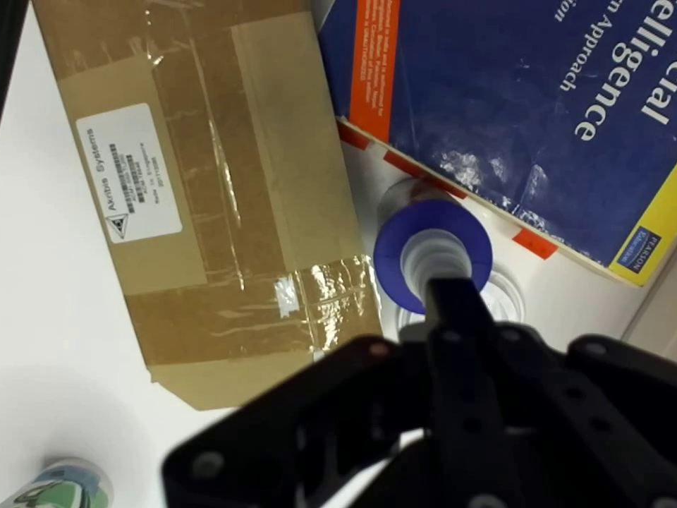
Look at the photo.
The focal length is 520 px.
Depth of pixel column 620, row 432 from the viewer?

Pixel column 620, row 432 lies at roughly 85 mm from the camera.

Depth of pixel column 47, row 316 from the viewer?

Pixel column 47, row 316 lies at roughly 382 mm from the camera.

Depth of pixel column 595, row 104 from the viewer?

Pixel column 595, row 104 lies at roughly 290 mm from the camera.

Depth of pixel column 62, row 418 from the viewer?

Pixel column 62, row 418 lies at roughly 399 mm from the camera.

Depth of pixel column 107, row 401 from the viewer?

Pixel column 107, row 401 lies at roughly 392 mm from the camera.

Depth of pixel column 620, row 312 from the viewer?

Pixel column 620, row 312 lies at roughly 349 mm from the camera.

